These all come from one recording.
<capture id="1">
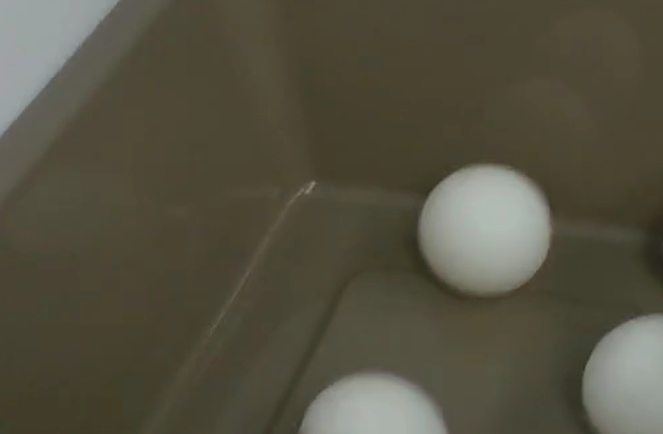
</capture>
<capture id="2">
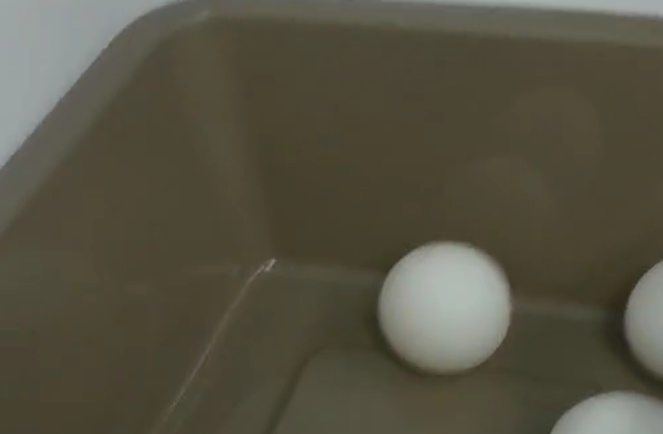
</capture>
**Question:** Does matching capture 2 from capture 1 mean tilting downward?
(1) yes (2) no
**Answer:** 2

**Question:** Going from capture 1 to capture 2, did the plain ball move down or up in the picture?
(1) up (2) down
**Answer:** 2

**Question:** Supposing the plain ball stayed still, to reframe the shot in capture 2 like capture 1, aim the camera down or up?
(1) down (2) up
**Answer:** 1

